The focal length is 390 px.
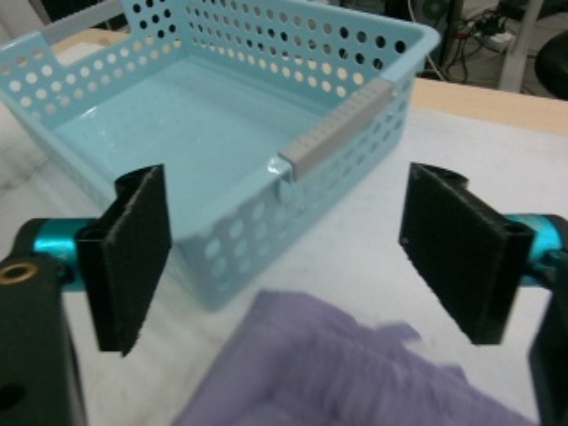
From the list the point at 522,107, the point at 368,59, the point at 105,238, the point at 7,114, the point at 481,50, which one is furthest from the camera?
the point at 481,50

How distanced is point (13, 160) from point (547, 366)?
398 mm

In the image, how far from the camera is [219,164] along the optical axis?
30.0 cm

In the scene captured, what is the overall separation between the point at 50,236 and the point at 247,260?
13.5cm

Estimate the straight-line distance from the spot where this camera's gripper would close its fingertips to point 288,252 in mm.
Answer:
128

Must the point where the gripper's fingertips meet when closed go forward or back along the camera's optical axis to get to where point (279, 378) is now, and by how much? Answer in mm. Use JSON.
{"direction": "forward", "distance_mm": 52}

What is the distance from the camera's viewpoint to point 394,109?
0.832 feet

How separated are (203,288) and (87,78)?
0.930ft

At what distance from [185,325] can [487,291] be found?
0.167 meters

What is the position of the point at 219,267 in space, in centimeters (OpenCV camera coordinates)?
(-3.2, 2.7, 18.9)

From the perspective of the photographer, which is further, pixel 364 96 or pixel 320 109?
pixel 320 109

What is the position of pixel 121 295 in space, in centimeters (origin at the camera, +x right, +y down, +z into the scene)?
(-3.3, 1.7, 7.5)

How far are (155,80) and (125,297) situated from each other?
14.77 inches

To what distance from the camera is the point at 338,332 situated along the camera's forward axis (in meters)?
0.170

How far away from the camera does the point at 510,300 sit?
8.2cm

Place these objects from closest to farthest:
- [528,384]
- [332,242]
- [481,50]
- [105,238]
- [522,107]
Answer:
[105,238]
[528,384]
[332,242]
[522,107]
[481,50]

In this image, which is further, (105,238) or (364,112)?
(364,112)

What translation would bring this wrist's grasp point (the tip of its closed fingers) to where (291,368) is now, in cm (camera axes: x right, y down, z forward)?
(0.3, 6.0, 5.2)

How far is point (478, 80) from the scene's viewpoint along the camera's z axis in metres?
1.533

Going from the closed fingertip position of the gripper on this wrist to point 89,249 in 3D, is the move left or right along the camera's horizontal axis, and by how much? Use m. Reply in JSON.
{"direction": "left", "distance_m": 0.037}

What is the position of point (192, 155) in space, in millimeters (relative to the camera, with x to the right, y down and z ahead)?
(-75, -47, 311)

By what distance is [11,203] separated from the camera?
0.959 ft

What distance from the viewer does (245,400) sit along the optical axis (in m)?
0.158

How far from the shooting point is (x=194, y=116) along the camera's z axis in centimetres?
34.9

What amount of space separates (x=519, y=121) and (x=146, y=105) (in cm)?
32.2

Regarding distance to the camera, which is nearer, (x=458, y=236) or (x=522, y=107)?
(x=458, y=236)

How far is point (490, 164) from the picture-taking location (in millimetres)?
276
